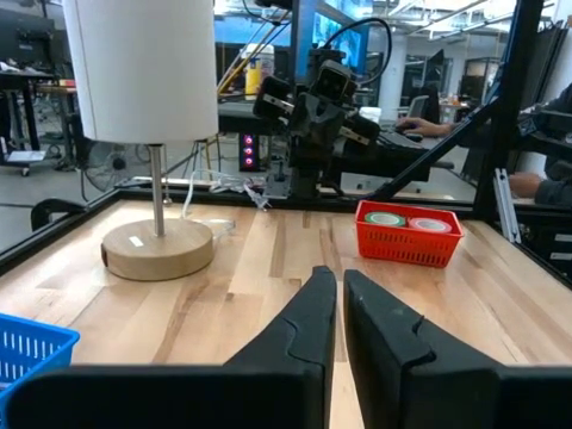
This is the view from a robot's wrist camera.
Measured from the camera, the spot at pixel x=403, y=395 is 0.059 m away.
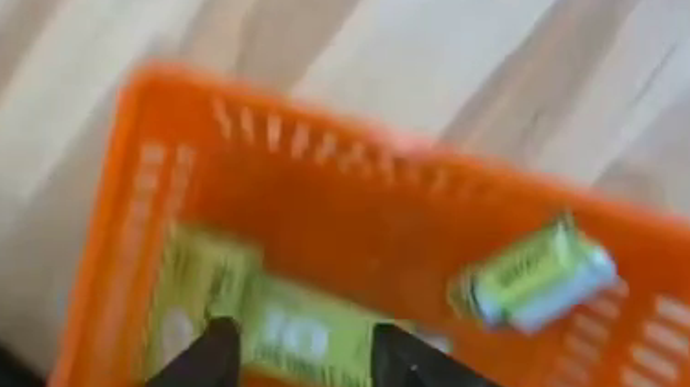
Measured from the camera, the spot at pixel x=586, y=85 is 0.250 m away.
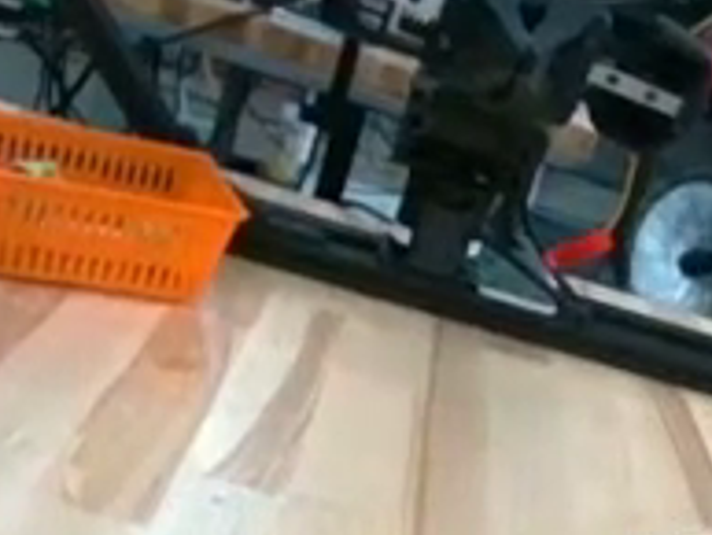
Measured from the camera, the spot at pixel x=105, y=42 is 0.735 m away.
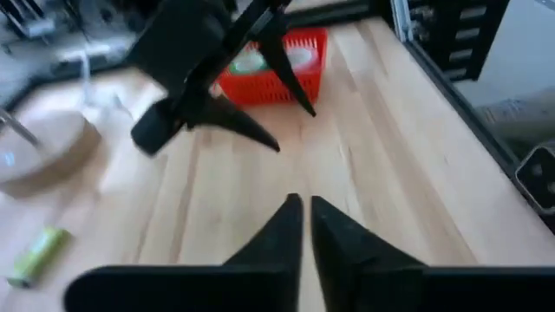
Measured from the camera, the spot at pixel x=51, y=126 is 0.438 m away.
